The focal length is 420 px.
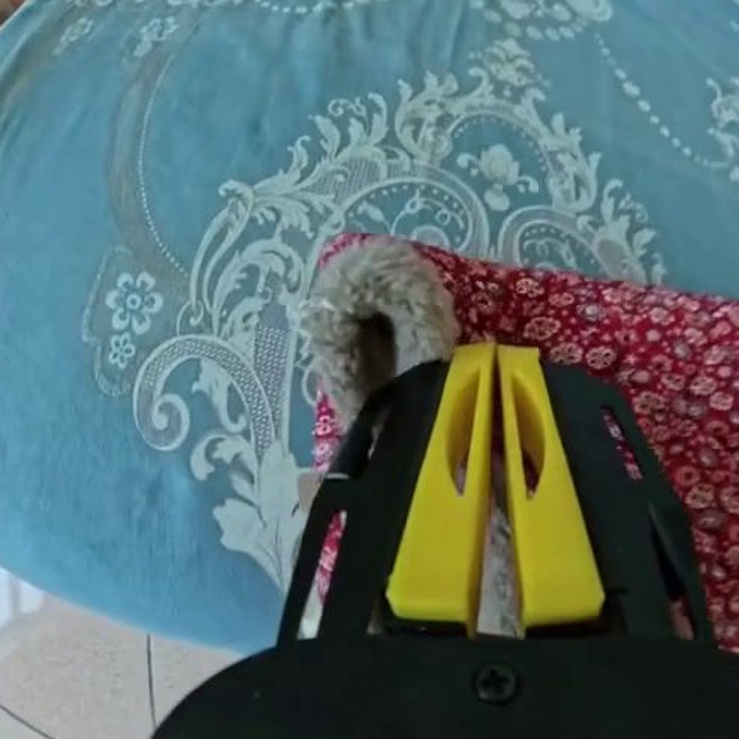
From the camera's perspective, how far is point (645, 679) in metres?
0.038

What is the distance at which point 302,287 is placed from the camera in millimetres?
296

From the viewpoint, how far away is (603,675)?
0.134ft

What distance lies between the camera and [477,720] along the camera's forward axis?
0.136ft

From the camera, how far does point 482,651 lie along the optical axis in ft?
0.162

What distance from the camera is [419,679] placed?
0.158 ft

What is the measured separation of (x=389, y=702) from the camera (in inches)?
1.83

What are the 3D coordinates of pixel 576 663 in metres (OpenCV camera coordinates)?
(0.025, 0.041, 0.044)

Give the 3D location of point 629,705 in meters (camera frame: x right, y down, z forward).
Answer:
(0.030, 0.045, 0.036)

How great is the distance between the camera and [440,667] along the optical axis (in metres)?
0.049

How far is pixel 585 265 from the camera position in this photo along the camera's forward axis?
318 millimetres
